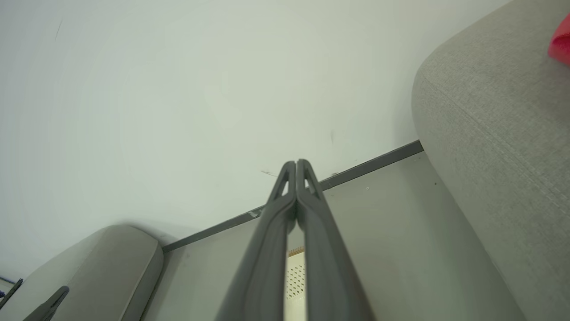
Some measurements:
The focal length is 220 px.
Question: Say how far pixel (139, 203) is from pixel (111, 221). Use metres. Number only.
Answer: 0.279

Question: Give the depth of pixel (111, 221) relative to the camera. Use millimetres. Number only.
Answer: 1045

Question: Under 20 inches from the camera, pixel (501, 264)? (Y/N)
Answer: Y

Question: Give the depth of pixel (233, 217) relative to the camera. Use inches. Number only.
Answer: 36.5

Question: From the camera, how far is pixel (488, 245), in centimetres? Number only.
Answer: 27.3

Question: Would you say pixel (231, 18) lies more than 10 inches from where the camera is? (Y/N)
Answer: Y

